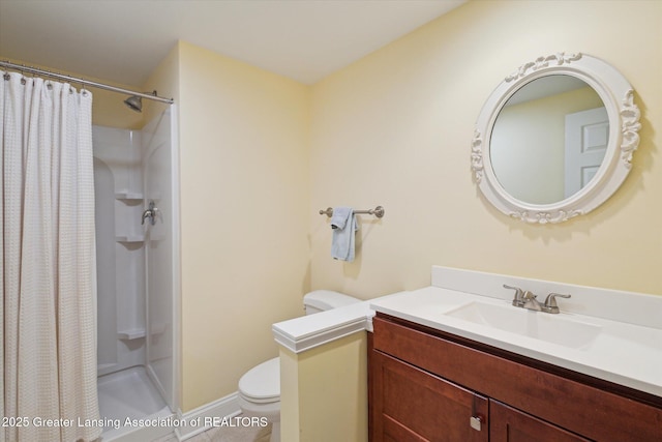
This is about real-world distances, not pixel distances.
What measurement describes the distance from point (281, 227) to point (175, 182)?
2.58 feet

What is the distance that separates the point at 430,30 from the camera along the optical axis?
1632mm

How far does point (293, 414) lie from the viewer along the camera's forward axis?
3.93 feet

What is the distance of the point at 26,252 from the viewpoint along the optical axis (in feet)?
4.83

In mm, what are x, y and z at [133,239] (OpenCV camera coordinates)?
(-1584, 150, 2436)

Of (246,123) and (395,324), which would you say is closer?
(395,324)

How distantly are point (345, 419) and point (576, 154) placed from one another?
144 centimetres

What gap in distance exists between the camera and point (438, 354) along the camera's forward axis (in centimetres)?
107

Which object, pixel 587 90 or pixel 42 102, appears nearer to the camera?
pixel 587 90

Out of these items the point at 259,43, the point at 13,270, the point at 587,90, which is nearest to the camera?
the point at 587,90

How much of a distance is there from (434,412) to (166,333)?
176cm

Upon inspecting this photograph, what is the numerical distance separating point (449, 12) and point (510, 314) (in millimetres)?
1482

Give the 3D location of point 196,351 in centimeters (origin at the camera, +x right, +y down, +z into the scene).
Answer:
(-83, 80, 187)

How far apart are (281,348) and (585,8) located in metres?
1.76

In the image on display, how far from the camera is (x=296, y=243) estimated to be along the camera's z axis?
2.40 meters

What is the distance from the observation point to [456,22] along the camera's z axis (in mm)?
1526

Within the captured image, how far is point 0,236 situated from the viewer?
1419mm

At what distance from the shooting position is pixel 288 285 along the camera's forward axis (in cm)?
234

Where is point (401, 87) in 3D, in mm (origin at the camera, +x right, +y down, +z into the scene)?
(415, -781, 1773)

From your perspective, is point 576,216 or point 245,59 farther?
point 245,59

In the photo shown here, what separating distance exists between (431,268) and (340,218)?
2.21 ft

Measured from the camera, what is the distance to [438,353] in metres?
1.07

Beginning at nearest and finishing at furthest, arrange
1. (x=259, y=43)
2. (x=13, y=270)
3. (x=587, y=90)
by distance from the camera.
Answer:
(x=587, y=90), (x=13, y=270), (x=259, y=43)
